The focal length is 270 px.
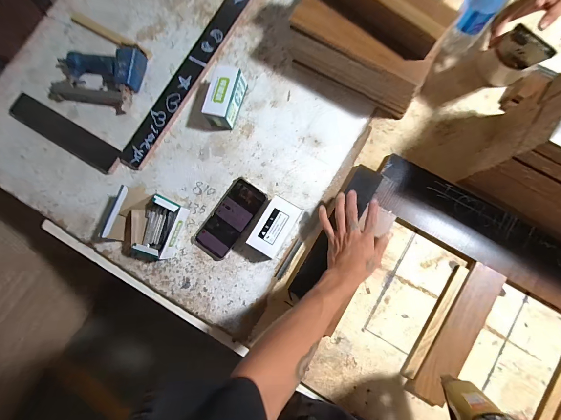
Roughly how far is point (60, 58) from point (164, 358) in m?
1.474

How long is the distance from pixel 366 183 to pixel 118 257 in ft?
1.795

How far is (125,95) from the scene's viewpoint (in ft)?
1.992

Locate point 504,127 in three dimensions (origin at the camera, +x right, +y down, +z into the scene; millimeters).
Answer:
(455, -168, 557)

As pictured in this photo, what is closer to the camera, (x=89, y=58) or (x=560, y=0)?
(x=560, y=0)

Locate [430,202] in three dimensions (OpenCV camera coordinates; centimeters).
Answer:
(30.2, -1.5, 55.1)

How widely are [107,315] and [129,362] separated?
33.9 centimetres

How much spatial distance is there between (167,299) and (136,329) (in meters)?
1.051

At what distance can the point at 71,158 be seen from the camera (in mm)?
631

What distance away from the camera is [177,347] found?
1.566 meters

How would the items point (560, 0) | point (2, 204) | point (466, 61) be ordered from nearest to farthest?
point (560, 0), point (466, 61), point (2, 204)

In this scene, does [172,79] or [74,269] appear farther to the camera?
[74,269]

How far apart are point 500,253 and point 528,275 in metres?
0.063

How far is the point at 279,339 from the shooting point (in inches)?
14.10

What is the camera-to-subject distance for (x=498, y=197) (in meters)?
0.543

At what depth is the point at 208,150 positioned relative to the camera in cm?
60.3

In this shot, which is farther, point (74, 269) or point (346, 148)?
point (74, 269)

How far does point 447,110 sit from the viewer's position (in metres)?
0.588

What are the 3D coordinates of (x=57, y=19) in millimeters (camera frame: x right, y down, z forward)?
(-559, -477, 685)

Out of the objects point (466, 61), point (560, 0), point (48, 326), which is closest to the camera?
point (560, 0)

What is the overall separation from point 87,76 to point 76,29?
0.157 meters

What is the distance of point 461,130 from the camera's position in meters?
0.579

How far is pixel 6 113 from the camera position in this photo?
651 millimetres
